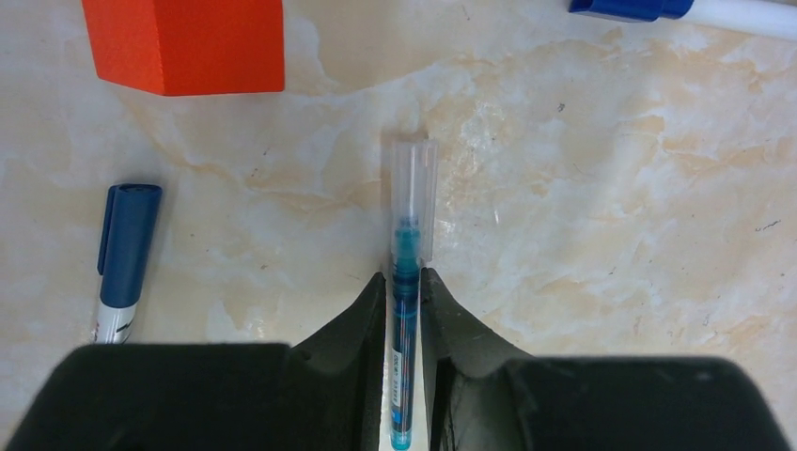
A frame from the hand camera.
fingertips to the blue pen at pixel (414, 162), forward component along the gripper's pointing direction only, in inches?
About 0.8 in.

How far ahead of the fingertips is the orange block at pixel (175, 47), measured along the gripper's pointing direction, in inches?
About 0.3 in.

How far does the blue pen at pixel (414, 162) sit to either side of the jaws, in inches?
0.1 in to the right.

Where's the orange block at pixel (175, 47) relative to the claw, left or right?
Left.

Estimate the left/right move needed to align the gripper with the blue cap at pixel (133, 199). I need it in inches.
3.0 in to the left.

